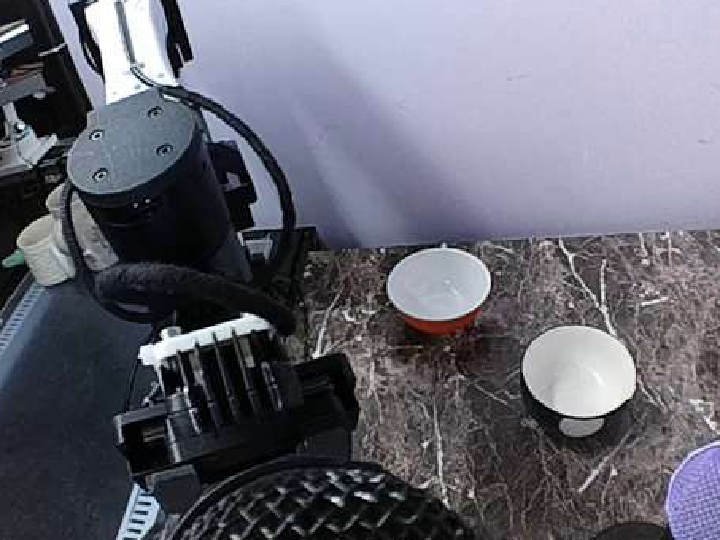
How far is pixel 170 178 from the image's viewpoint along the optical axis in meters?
0.188

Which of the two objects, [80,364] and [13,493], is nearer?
[13,493]

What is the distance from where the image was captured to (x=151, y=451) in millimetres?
199

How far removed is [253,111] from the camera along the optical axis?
697mm

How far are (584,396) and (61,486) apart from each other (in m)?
0.568

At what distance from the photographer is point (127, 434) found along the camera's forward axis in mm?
193

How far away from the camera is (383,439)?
0.530 metres

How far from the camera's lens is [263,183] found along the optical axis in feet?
2.541

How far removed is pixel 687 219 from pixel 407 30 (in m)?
0.509

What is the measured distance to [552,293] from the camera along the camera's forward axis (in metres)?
0.641

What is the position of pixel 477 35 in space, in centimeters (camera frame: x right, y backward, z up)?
(14.5, -60.5, 28.0)

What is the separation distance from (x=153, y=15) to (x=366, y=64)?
325 mm

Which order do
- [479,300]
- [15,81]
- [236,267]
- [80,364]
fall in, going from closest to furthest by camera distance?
1. [236,267]
2. [479,300]
3. [80,364]
4. [15,81]

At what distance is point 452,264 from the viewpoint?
63.9cm

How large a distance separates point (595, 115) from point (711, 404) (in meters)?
0.385

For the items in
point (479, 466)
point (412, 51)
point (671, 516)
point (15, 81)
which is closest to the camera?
point (671, 516)

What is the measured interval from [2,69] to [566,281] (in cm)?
92.8

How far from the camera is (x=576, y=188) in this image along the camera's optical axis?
0.725 metres

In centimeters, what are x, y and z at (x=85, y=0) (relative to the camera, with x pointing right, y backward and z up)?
(-22.3, -37.2, 22.5)

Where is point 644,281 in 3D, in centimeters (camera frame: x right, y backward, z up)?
(36.0, -62.7, -1.4)

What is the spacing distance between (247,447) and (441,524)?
13.7 cm

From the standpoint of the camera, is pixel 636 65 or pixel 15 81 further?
pixel 15 81

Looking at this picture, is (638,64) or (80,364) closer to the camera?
(638,64)
